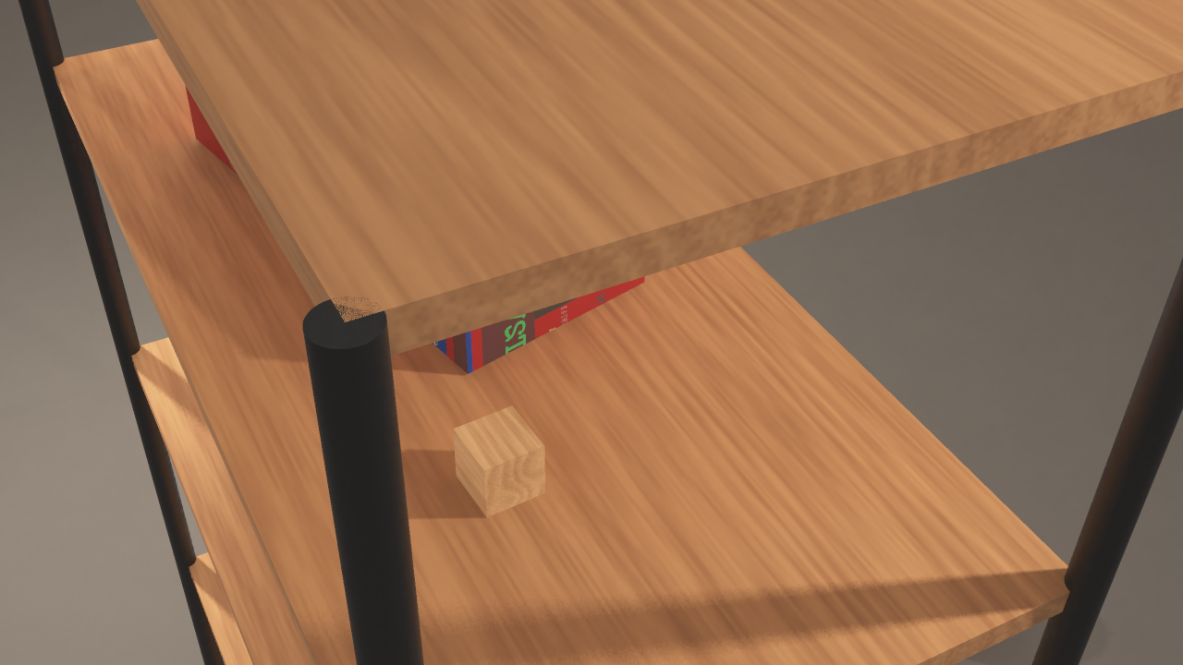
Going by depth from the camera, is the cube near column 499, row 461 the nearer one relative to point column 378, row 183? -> no
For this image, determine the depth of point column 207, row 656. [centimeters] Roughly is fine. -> Close to 86 cm.
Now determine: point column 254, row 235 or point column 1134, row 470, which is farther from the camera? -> It would be point column 254, row 235.
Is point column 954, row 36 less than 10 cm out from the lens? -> no
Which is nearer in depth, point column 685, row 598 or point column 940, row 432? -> I'd say point column 685, row 598.
